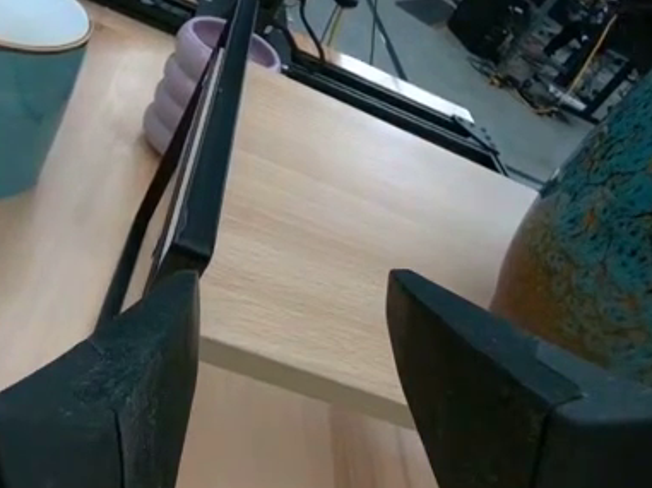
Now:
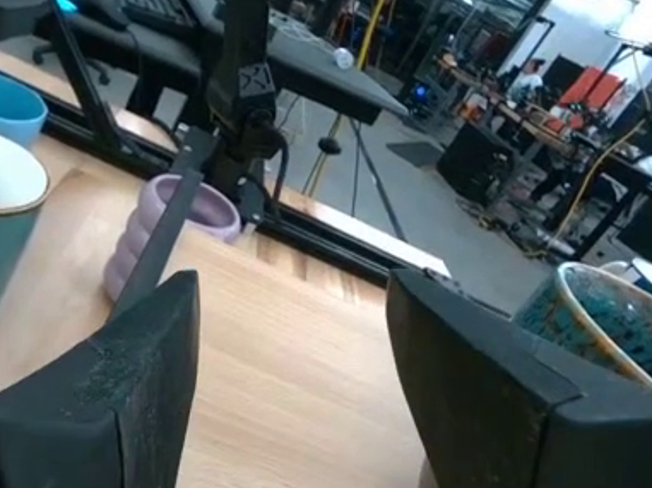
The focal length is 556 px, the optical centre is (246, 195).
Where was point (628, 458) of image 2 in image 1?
on the gripper
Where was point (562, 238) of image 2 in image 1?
[574, 94]
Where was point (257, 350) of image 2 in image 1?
[329, 170]
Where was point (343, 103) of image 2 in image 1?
out of view
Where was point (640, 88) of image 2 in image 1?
out of view
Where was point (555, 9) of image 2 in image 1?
out of view
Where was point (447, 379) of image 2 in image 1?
on the gripper
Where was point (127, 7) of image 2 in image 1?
out of view
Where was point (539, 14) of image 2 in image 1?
out of view
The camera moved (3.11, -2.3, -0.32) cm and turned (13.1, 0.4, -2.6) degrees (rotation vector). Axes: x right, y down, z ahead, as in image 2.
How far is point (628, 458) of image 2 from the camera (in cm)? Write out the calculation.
Same point in image 1: it moves with the camera, so can't triangulate
Depth by eye ≈ 4.8 cm
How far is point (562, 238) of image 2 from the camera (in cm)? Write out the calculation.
Same point in image 1: (574, 94)
Lens distortion: small
Corrected for the turn = (574, 94) rotated by (-13.1, -0.4, 2.6) degrees = (566, 237)
Parallax in x = 566 − 562 = 4 px, too small to triangulate
Depth by eye ≈ 400.5 cm
